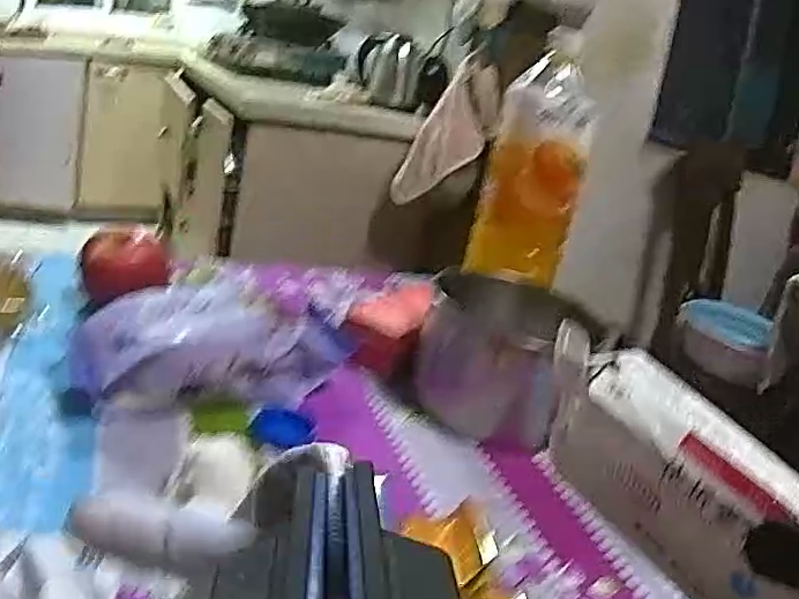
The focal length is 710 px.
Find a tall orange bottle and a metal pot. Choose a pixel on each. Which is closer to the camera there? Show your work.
Tall orange bottle: pixel (538, 159), depth ≈ 60.2 cm
Metal pot: pixel (500, 373), depth ≈ 48.1 cm
Comparison: 48.1 < 60.2
Answer: metal pot
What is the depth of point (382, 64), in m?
1.837
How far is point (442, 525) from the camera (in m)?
0.377
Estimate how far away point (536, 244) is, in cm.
63.3
